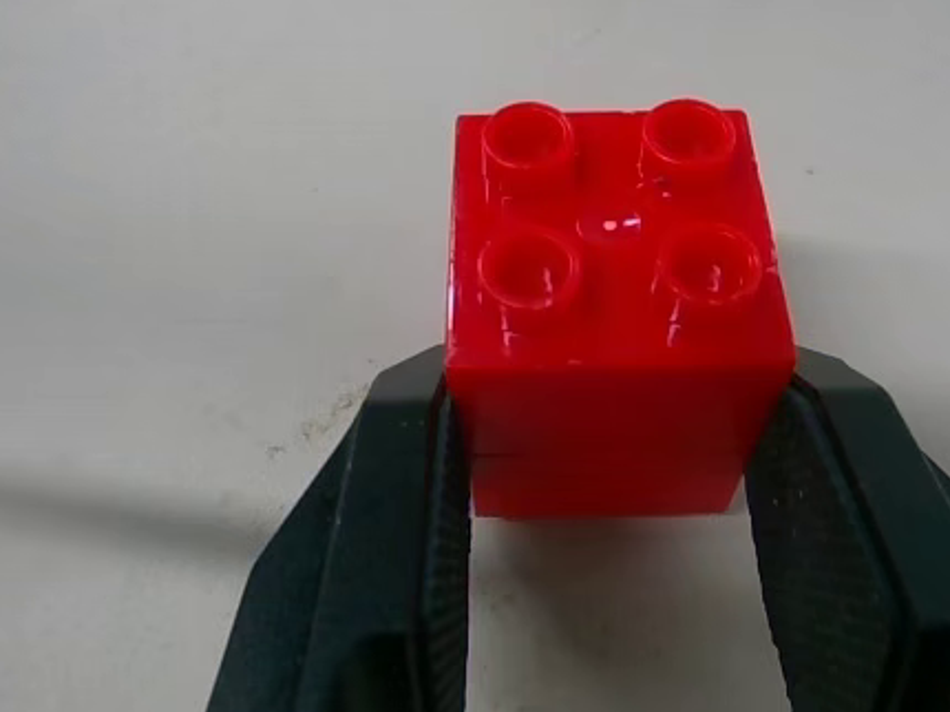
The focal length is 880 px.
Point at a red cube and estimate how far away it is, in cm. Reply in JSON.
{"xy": [621, 348], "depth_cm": 7.5}
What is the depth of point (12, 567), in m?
0.098
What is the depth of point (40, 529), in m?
0.100
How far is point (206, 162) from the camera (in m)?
0.125
